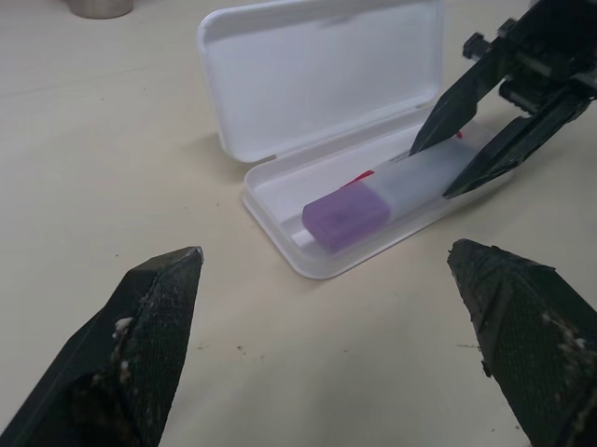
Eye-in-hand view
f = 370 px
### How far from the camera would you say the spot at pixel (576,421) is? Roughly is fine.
Roughly 0.06 m.

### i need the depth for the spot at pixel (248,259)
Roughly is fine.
Roughly 0.21 m.

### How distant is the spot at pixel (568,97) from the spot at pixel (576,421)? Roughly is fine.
Roughly 0.19 m.

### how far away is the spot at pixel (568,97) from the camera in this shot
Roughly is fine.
Roughly 0.19 m.

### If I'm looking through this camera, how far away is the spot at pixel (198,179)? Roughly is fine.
Roughly 0.25 m.

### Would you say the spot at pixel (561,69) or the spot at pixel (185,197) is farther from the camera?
The spot at pixel (185,197).

